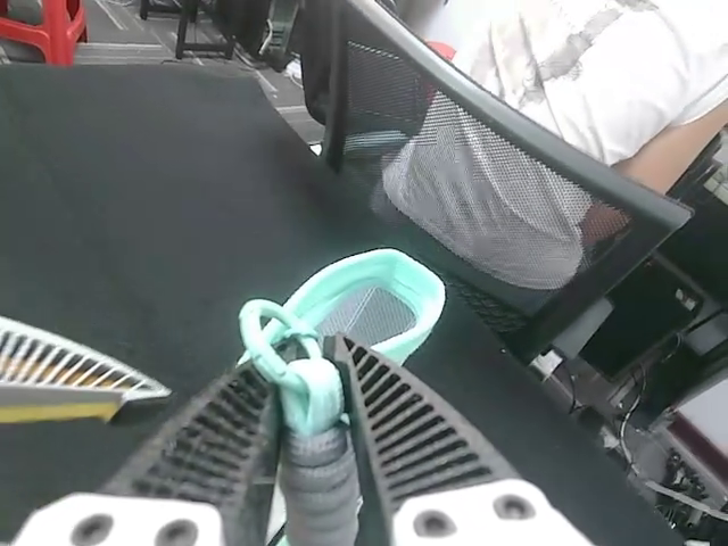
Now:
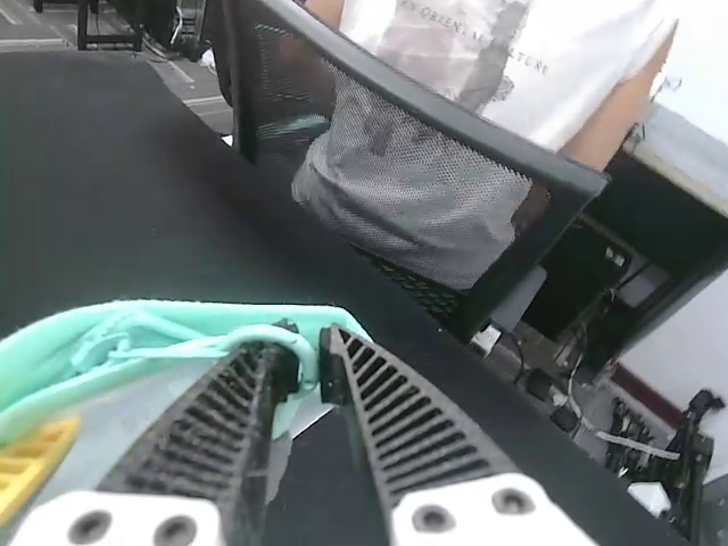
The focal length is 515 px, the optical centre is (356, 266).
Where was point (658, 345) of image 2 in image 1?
[719, 397]
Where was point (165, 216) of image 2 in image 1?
[261, 218]
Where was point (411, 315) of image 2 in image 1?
[475, 332]
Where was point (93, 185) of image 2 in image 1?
[203, 185]
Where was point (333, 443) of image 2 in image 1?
hidden
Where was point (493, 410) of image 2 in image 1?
[547, 431]
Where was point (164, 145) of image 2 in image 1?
[263, 153]
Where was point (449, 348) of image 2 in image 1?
[510, 368]
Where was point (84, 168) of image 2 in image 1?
[196, 169]
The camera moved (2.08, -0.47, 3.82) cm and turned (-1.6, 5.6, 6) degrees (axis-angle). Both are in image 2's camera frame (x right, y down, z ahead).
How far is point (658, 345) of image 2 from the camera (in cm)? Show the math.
Same point in image 1: (719, 397)
Lens distortion: small
With the camera's turn undone = (719, 397) rotated by (1.6, -5.6, -6) degrees = (657, 341)
Parallax in y = 341 − 345 = -4 px, too small to triangulate
Depth by eye ≈ 146.6 cm
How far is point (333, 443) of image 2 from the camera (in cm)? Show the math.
Same point in image 1: hidden, so can't triangulate
Depth by eye ≈ 36.5 cm
